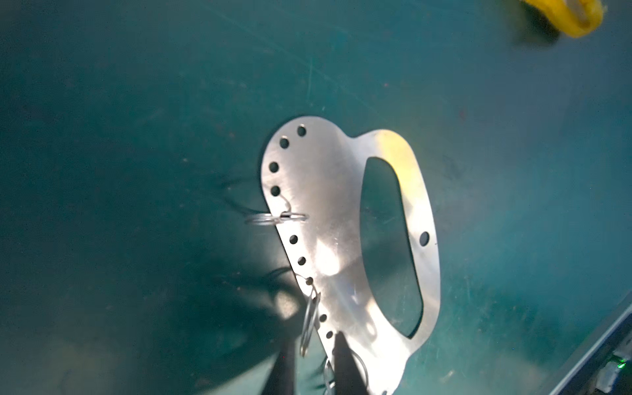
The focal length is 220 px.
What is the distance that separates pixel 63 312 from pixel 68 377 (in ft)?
0.072

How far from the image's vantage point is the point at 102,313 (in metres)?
0.074

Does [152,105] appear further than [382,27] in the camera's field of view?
No

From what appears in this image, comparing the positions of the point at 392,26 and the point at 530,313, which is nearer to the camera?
the point at 392,26

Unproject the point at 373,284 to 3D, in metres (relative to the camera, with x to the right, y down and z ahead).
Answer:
(0.033, 0.032, 0.116)

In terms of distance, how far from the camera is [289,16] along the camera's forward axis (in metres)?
0.080

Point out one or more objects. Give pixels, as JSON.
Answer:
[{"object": "keyring", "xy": [284, 217]}]

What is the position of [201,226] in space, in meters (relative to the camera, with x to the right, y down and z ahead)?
(-0.040, 0.002, 0.081)

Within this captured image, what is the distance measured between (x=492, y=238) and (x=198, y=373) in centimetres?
18.7

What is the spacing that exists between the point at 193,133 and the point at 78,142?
0.098 feet

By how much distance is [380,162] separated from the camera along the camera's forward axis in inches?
4.16

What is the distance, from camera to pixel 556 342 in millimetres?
226

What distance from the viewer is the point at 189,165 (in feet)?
0.248

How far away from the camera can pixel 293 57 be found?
0.082m

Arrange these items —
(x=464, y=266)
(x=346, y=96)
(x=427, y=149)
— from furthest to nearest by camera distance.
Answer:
(x=464, y=266), (x=427, y=149), (x=346, y=96)

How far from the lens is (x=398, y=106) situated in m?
0.104

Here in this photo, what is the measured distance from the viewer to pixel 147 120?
0.227 ft
